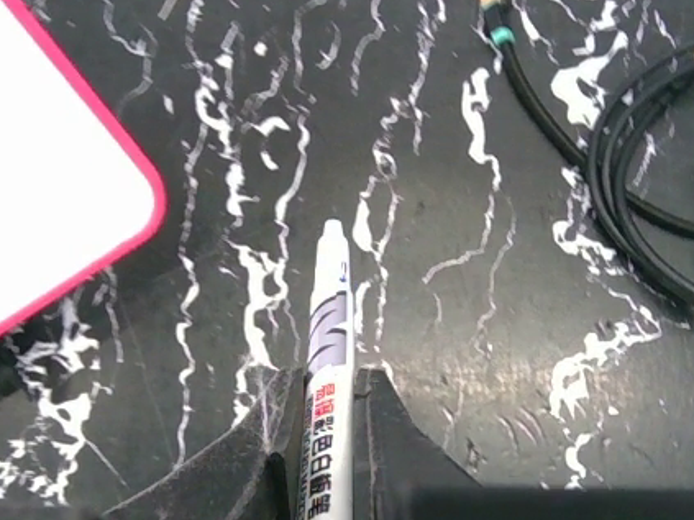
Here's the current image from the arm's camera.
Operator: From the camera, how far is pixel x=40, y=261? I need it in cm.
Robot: Estimated at 33cm.
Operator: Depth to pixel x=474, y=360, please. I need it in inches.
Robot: 13in from the camera.
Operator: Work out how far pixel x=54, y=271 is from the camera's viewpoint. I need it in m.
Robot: Pixel x=54, y=271 sits about 0.33m away.
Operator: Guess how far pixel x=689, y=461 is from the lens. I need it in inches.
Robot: Around 12in.
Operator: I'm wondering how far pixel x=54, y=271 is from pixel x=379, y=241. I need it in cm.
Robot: Close to 15cm.
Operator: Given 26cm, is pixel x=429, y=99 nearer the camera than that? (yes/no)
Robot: No
